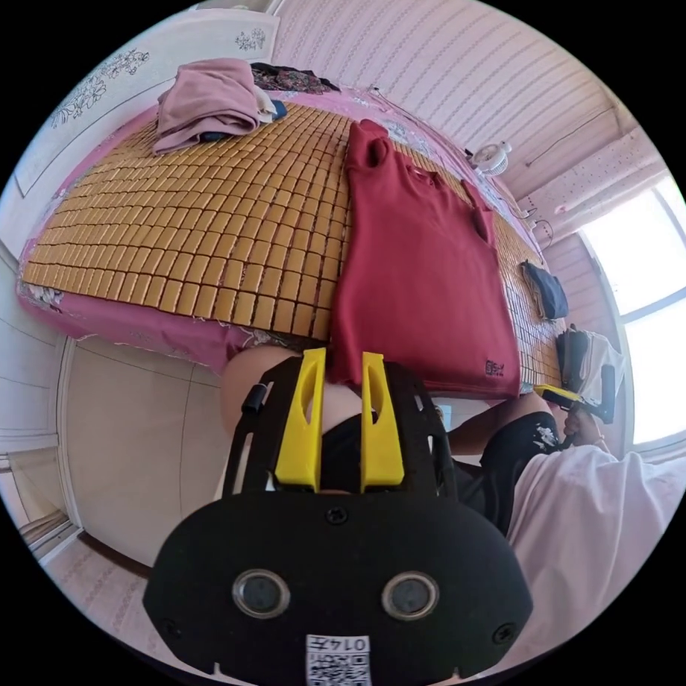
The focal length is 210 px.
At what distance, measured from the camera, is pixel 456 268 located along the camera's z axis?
1.195 feet

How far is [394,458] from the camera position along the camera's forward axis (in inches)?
2.50

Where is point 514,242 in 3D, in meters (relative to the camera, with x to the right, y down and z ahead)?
(0.739, -0.440, 0.663)

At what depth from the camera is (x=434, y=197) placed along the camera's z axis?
429 millimetres

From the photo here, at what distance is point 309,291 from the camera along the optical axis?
9.41 inches

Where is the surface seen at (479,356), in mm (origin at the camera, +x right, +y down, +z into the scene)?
(243, 21, 325)

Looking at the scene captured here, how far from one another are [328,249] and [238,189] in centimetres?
17.1

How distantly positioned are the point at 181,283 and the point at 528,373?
2.361 ft

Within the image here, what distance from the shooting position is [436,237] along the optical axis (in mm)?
367

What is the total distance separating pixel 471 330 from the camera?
1.088 ft

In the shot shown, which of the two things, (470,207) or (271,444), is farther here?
(470,207)

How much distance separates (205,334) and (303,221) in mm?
198

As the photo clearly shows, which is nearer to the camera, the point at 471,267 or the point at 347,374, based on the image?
the point at 347,374

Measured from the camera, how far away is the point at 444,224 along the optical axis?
40.1 centimetres

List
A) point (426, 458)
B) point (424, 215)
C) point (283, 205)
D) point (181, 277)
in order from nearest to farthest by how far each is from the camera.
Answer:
point (426, 458), point (181, 277), point (283, 205), point (424, 215)

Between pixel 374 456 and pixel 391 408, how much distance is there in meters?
0.023

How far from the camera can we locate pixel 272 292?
22.4cm

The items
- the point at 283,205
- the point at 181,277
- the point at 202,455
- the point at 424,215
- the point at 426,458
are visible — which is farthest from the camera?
the point at 202,455

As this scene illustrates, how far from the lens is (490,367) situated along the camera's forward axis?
1.089 feet

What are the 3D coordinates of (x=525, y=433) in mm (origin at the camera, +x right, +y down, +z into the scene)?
(382, 186, 312)

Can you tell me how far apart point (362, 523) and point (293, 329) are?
20.4 cm

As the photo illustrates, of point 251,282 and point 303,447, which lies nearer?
point 303,447

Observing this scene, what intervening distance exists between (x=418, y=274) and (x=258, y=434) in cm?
32.1
